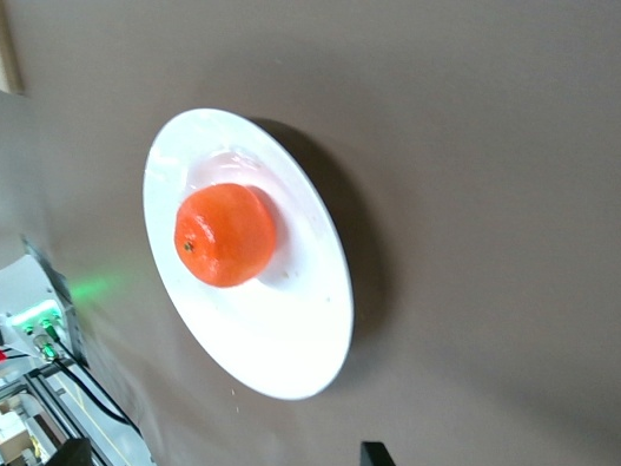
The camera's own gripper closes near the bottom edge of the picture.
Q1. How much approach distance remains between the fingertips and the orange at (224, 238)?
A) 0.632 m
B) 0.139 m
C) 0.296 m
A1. B

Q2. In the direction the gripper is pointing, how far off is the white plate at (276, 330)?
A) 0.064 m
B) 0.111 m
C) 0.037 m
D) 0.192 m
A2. D

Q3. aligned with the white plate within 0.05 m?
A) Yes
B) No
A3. A

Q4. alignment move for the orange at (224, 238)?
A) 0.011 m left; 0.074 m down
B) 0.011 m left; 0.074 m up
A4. B

